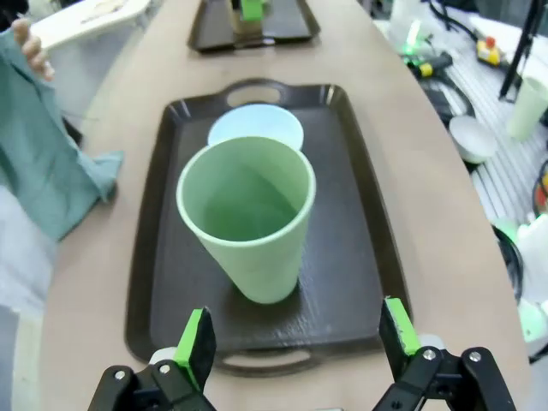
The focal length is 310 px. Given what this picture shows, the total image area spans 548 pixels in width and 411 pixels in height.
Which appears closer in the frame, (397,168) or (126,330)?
(126,330)

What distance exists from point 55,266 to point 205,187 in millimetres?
293

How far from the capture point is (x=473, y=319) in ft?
0.926

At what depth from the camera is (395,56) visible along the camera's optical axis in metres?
0.554

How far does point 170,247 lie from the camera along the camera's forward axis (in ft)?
1.154

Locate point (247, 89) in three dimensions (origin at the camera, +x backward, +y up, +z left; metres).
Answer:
(-0.509, 0.208, 0.043)

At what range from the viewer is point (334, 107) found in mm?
467

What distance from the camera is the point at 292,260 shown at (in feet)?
0.729

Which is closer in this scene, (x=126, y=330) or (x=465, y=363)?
(x=465, y=363)

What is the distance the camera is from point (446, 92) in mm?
712

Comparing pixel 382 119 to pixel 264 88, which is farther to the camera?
pixel 264 88

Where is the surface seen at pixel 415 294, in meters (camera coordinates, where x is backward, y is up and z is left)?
(-0.306, -0.091, -0.155)

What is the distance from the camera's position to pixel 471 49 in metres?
0.862

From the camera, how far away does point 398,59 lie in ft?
1.802

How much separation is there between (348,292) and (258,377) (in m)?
0.129

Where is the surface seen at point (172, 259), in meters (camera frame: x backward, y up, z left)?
(-0.343, -0.057, 0.115)

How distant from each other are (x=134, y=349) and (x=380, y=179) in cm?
35.5

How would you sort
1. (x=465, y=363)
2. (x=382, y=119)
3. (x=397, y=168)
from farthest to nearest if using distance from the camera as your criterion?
(x=382, y=119)
(x=397, y=168)
(x=465, y=363)

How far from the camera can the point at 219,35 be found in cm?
63.3

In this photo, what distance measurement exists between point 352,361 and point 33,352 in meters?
1.681

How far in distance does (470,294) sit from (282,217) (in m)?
0.236

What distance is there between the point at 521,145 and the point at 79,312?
0.976 metres

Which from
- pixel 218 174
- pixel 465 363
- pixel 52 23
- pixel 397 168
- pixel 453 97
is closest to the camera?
pixel 465 363
